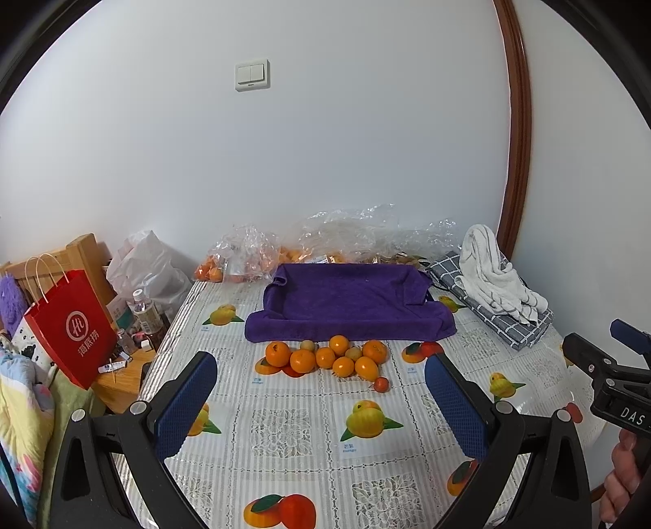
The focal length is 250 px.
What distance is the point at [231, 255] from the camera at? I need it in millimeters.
approx. 572 mm
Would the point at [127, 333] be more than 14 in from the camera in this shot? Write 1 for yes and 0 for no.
1
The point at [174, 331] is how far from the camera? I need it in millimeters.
approx. 438 mm
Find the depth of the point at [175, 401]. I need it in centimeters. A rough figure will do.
approx. 7 cm
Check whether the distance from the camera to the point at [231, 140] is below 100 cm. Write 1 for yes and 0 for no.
1
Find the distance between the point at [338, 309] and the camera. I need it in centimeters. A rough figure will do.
approx. 50 cm
